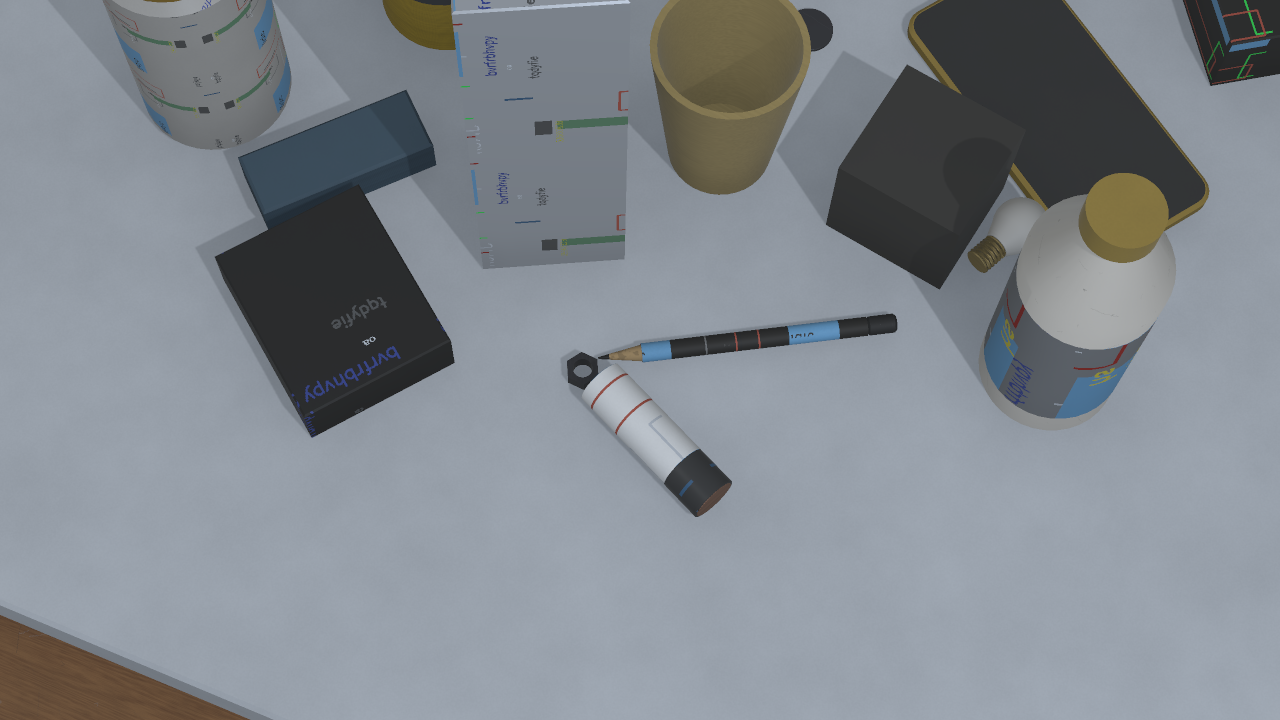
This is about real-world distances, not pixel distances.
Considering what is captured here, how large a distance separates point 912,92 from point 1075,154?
3.60 inches

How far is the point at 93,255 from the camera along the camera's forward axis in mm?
974

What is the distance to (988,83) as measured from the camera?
1.002 metres

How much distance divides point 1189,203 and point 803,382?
0.615ft

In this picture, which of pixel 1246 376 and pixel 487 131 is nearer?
pixel 487 131

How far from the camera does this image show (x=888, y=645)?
3.013ft

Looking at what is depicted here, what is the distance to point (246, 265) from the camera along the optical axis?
37.18 inches

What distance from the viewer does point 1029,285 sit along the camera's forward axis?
857 mm

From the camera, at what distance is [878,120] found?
94.0cm

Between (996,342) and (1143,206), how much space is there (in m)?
0.121

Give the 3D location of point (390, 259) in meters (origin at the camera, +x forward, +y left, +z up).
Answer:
(0.946, 0.104, 0.042)

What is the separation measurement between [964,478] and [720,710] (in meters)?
0.142

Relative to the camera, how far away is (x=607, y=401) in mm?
934

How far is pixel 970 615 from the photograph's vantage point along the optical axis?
923 millimetres

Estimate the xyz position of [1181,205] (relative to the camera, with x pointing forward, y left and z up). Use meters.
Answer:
(0.982, -0.235, 0.067)

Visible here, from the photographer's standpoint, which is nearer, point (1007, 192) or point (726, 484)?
point (726, 484)

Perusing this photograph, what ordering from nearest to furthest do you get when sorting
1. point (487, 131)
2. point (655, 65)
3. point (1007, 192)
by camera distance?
point (487, 131) → point (655, 65) → point (1007, 192)
